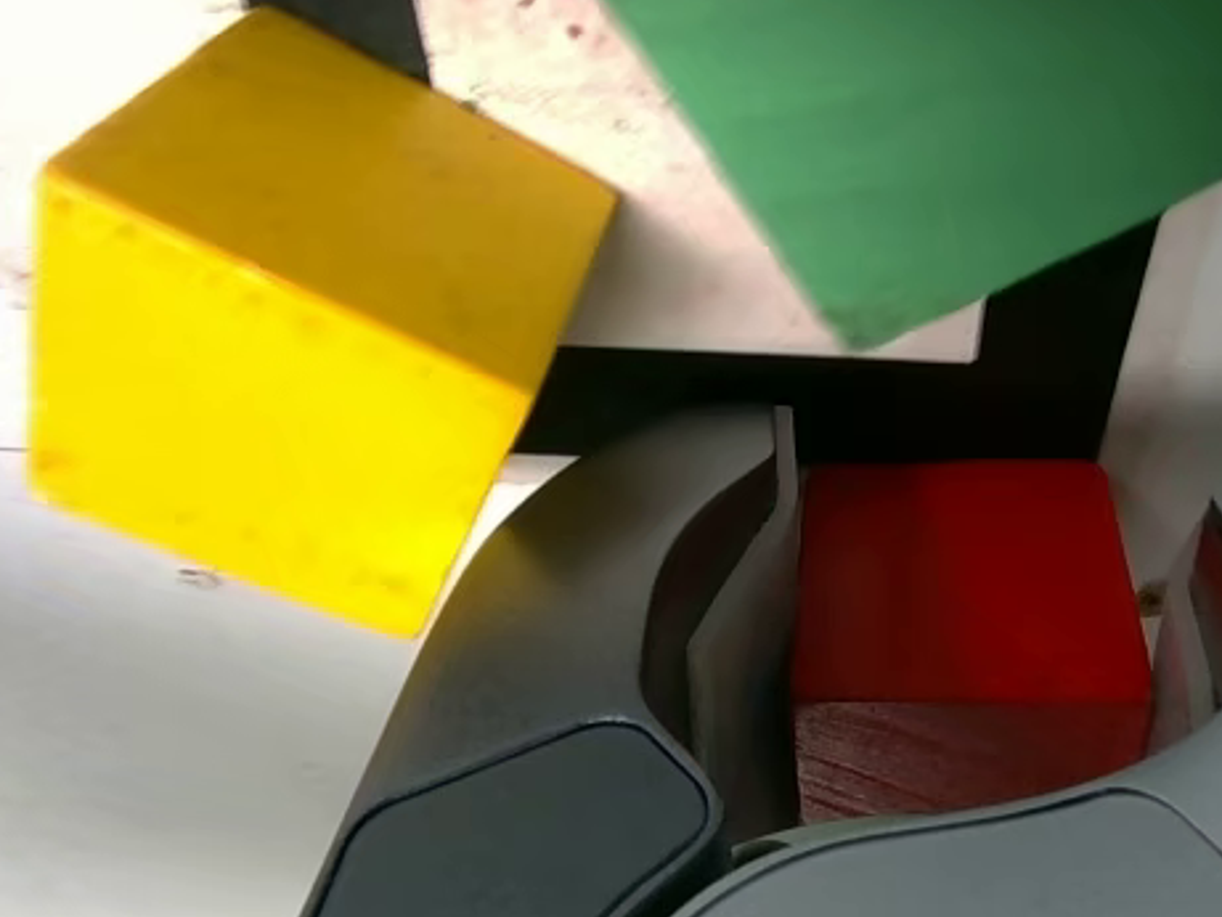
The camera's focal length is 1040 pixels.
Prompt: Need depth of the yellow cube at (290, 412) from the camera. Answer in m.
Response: 0.088 metres

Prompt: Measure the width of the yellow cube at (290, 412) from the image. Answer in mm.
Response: 40 millimetres

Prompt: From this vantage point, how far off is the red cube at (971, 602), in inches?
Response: 4.4 inches

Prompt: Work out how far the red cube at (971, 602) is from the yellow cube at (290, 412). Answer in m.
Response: 0.070 metres

